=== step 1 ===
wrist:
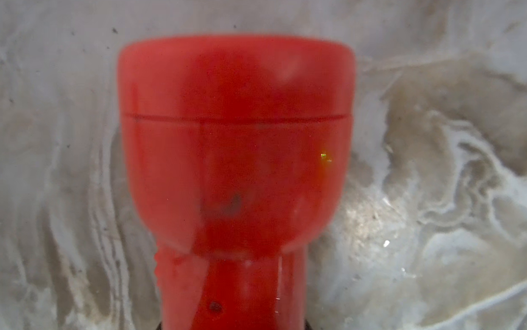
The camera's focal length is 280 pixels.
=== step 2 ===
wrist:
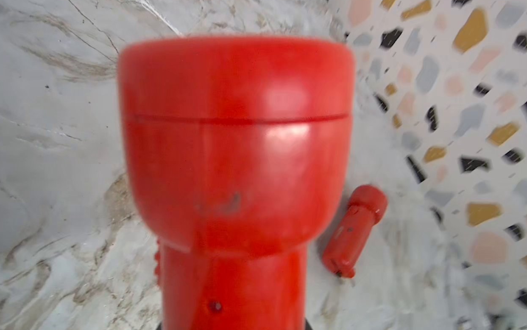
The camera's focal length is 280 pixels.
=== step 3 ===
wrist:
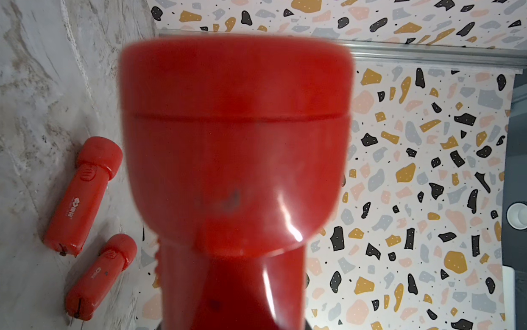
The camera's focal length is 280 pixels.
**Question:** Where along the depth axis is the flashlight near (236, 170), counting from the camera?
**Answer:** About 0.052 m

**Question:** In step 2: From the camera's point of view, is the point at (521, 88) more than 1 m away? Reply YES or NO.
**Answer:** NO

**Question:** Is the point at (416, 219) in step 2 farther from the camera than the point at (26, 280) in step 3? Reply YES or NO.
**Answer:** YES

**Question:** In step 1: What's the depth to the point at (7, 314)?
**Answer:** About 0.099 m

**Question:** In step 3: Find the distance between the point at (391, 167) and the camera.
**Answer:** About 0.793 m

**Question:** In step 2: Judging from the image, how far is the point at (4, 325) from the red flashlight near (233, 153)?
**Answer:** About 0.227 m

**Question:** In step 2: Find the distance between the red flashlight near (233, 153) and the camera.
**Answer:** About 0.049 m

